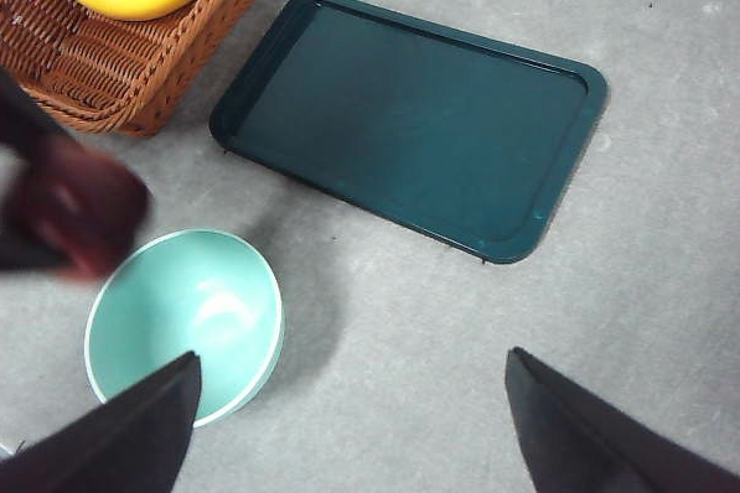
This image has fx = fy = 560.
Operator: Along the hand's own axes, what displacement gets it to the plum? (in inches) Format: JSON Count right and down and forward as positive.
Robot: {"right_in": -4.2, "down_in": -0.2, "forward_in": 4.0}
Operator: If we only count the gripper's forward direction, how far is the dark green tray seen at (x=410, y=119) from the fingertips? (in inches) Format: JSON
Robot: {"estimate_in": 12.3}
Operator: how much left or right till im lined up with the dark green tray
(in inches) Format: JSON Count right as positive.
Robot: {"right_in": 1.7}
